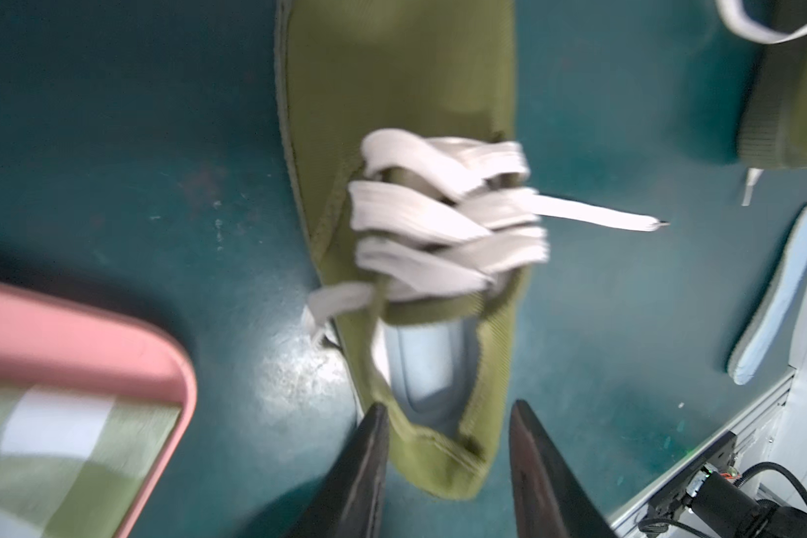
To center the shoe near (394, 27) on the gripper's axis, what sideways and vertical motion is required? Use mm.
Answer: Left 17 mm; up 97 mm.
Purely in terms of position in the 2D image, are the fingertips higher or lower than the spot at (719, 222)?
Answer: Lower.
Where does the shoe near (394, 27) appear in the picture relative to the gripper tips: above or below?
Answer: Above.
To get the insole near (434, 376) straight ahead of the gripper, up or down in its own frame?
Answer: Down.
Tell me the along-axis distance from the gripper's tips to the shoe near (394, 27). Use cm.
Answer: 6.2 cm.
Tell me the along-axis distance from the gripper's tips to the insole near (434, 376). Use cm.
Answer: 7.0 cm.
